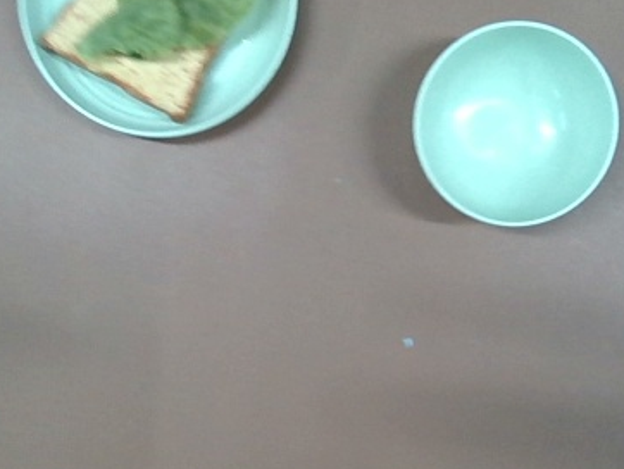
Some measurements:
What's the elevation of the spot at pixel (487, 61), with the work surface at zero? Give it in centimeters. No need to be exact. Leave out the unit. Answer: 2
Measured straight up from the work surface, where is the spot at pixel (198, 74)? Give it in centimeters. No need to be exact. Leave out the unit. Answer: 2
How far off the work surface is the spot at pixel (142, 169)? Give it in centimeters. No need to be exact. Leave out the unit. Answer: 0
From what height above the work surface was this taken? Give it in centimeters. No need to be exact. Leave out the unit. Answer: 51
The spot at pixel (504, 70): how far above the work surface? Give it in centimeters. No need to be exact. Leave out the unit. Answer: 2
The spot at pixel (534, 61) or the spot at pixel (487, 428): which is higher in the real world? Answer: spot at pixel (534, 61)
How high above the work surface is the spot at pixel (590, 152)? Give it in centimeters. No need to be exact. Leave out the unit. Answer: 3
